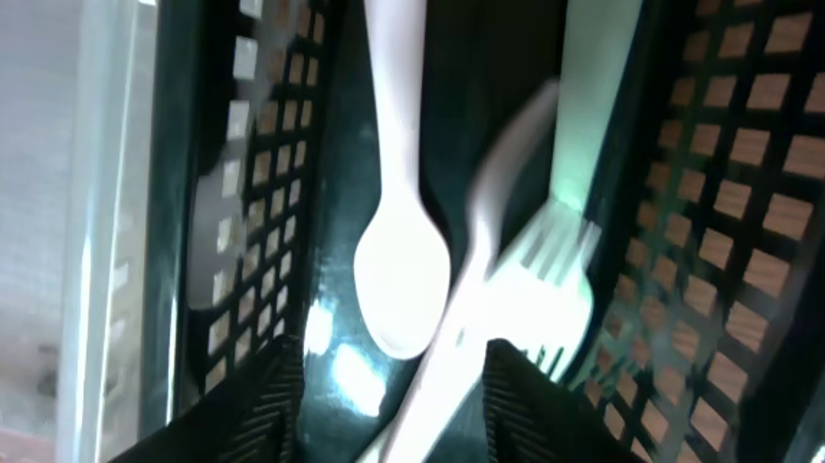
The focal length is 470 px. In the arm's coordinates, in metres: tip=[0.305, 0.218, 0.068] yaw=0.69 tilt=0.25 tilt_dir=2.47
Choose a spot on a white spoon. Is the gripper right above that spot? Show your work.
White spoon: at (402, 266)
Spot straight below the gripper: (402, 262)
Error right in the picture ≈ -0.001 m
Error up in the picture ≈ -0.002 m
Picture right, in the arm's axes = (cos(yaw), sin(yaw)) = (cos(0.69), sin(0.69)) = (0.771, 0.637)
Picture up, in the arm's axes = (-sin(yaw), cos(yaw)) = (-0.637, 0.771)
Move = error right * picture right + error up * picture up = -0.001 * (0.771, 0.637) + (-0.002) * (-0.637, 0.771) = (0.001, -0.002) m
Goal = tip + move = (0.305, 0.218) + (0.001, -0.002) = (0.306, 0.216) m
Length of the move = sqrt(0.001^2 + (-0.002)^2) = 0.002 m
Lined up (within 0.02 m)? 0.002 < 0.02, so yes
